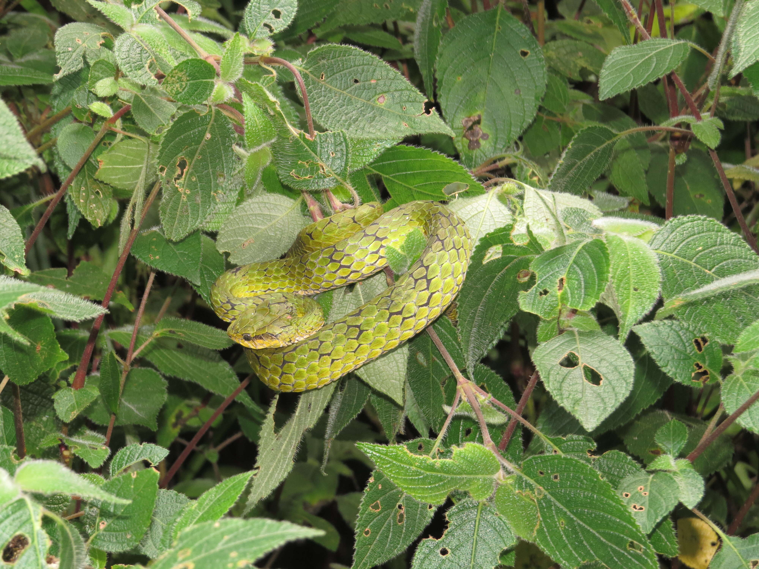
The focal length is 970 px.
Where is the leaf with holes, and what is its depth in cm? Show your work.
Position in the image: (490, 82)
Opposite edges: (480, 162), (499, 5)
Apparent size = √((499 − 480)² + (162 − 5)²) = 158 px
Physical size ≈ 8.0 cm
Distance from the camera = focal length × physical size ÷ apparent size = 970 × 8.0 ÷ 158 = 49.1 cm
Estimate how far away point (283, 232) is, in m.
0.410
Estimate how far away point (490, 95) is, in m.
0.484
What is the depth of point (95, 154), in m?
0.440
